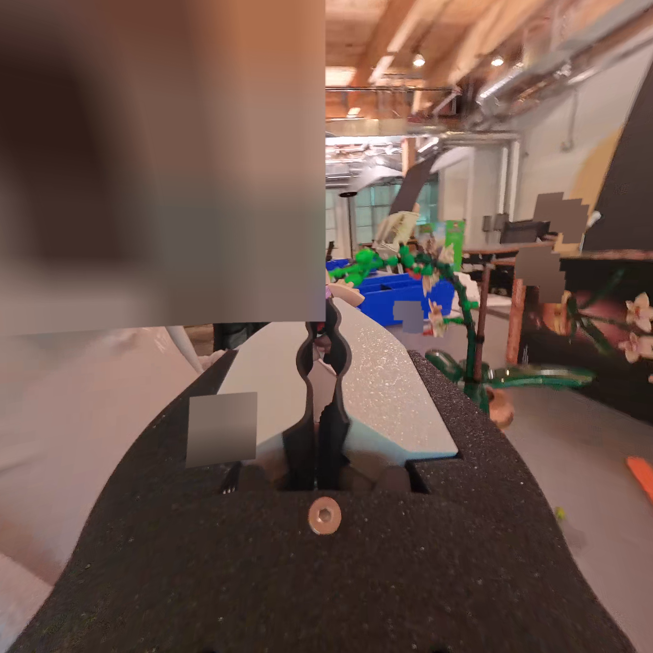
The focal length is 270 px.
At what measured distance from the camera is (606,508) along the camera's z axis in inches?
9.14

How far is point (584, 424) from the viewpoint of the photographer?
33.0cm

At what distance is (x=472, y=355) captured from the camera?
0.264 m

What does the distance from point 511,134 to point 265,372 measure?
6683 mm

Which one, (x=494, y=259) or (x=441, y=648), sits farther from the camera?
(x=494, y=259)

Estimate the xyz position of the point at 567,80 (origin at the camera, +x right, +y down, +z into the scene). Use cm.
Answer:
(335.9, -342.5, 381.3)

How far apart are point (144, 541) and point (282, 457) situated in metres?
0.030

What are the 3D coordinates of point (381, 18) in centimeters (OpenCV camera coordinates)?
(65.4, -366.3, 326.2)

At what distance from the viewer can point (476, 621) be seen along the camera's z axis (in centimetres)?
3.9

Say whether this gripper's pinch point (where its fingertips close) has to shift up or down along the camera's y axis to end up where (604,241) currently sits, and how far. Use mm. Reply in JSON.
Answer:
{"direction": "up", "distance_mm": 125}

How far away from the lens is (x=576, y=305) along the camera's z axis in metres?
0.373

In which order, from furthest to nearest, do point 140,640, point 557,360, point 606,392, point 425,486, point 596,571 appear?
point 557,360 > point 606,392 > point 596,571 > point 425,486 > point 140,640

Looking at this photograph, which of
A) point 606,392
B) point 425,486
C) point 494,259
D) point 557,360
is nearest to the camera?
point 425,486

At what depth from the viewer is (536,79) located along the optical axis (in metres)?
3.818

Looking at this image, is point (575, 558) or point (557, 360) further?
point (557, 360)

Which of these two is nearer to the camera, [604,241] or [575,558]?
[575,558]

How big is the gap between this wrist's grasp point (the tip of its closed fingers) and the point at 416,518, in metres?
0.106

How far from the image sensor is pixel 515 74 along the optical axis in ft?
10.821

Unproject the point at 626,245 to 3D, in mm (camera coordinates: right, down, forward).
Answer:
(446, -120, 408)

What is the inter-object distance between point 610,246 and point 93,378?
0.683 meters

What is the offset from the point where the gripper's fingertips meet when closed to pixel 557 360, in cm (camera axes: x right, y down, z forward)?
(34.8, 6.1, 26.7)

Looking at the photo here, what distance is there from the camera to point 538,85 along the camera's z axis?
3.750 m

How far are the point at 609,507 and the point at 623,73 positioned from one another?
603.2 centimetres

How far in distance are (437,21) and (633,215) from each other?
15.687 feet

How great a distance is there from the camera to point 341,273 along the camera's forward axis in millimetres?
449

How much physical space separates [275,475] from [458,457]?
0.045m

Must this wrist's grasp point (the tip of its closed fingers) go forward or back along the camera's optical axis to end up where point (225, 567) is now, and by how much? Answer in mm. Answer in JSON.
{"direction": "back", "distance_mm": 100}
